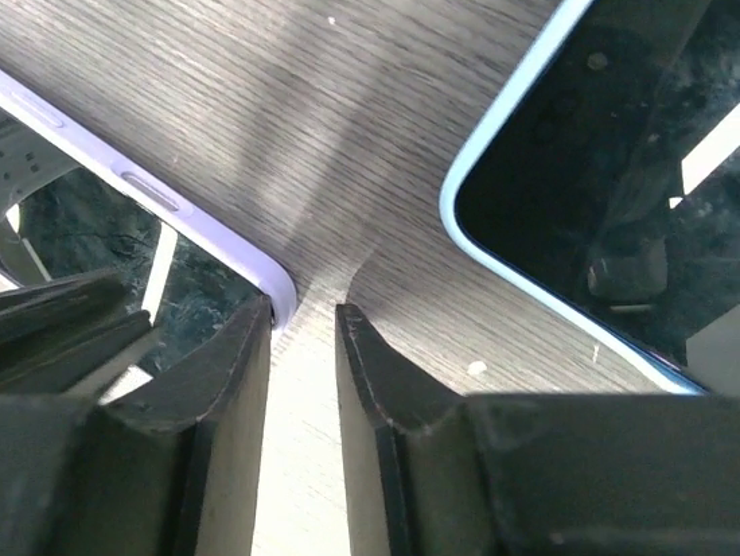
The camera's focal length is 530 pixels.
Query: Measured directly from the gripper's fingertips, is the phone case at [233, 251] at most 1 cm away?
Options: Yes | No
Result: No
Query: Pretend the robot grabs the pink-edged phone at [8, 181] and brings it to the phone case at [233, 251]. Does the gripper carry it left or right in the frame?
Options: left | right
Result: right
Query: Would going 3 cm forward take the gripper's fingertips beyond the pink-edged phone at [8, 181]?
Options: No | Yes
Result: No
